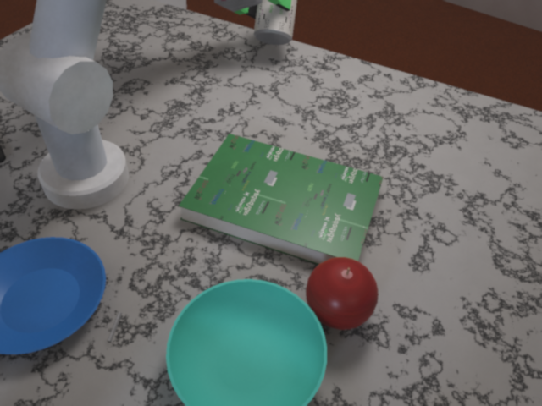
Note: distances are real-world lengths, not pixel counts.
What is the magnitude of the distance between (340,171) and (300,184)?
67mm

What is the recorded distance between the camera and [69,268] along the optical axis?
1.898 feet

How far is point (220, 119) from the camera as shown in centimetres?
80.5

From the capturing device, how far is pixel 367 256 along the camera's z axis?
0.622 metres

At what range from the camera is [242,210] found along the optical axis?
629 mm

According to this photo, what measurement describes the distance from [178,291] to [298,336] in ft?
0.513

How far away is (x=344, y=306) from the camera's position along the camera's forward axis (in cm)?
49.8

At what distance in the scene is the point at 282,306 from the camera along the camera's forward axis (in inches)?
21.22

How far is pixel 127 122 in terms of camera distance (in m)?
0.787

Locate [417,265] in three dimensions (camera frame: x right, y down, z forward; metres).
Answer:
(0.192, 0.081, 0.617)

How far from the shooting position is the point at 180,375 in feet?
1.568

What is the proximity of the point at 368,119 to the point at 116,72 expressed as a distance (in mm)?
477

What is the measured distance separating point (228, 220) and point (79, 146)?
213 millimetres

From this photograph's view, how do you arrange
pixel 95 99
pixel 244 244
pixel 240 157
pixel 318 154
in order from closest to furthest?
pixel 95 99 < pixel 244 244 < pixel 240 157 < pixel 318 154

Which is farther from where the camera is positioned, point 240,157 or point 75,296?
point 240,157

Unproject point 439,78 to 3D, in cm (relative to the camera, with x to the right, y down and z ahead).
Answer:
(93.0, -68.8, 259.5)

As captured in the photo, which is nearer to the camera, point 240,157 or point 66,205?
point 66,205
